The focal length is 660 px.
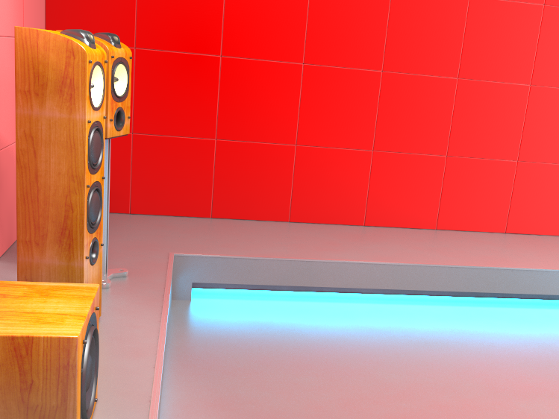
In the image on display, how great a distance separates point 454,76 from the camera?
4.18 m

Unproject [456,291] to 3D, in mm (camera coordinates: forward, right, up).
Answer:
(3874, 1047, -488)

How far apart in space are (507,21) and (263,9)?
154cm

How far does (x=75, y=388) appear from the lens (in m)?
1.56

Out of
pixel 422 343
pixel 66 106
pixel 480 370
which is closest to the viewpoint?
pixel 66 106

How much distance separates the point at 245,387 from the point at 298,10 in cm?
235

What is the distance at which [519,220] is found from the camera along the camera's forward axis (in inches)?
176

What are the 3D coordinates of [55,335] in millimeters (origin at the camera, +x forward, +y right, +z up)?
(1525, -511, -289)

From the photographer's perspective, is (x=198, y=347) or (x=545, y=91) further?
(x=545, y=91)

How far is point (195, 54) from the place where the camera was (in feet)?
13.0

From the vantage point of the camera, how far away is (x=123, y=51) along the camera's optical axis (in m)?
2.75

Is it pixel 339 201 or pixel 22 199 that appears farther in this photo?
pixel 339 201

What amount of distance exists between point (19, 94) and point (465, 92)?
2910mm

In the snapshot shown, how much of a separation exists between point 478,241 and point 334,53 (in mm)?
1494

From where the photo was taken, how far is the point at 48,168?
2.21 m

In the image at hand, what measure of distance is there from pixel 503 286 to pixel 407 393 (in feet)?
4.26

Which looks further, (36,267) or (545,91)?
(545,91)

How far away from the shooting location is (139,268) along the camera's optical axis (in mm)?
3149

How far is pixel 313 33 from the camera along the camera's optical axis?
4.02 m

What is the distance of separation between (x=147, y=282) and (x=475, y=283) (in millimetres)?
1824

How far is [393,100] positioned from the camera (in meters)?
4.17

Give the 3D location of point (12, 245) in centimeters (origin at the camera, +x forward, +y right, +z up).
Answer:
(332, -132, -18)

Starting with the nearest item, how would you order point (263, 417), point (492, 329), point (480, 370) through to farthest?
point (263, 417) < point (480, 370) < point (492, 329)
